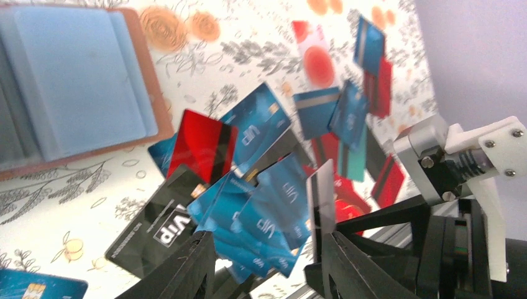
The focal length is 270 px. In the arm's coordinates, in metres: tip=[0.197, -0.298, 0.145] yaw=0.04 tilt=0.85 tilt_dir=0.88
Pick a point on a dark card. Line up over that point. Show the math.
Dark card: pixel (161, 227)
Going straight down, the gripper lands at: (162, 217)
Offset right in the image: about 0.000 m
Offset up in the image: about -0.007 m
Image right, in the arm's axes = (cos(yaw), sin(yaw)) = (cos(0.04), sin(0.04)) = (0.999, 0.040)
Image up, in the arm's axes = (-sin(yaw), cos(yaw)) = (-0.040, 0.999)
Move = offset right * image right + offset up * image up = 0.000 * (0.999, 0.040) + (-0.007) * (-0.040, 0.999) = (0.000, -0.007) m
Target = tip + move = (0.197, -0.298) + (0.000, -0.007) = (0.197, -0.305) m
Distance to move = sqrt(0.000^2 + (-0.007)^2) = 0.007 m
Already lined up (within 0.02 m)? 0.007 < 0.02, so yes
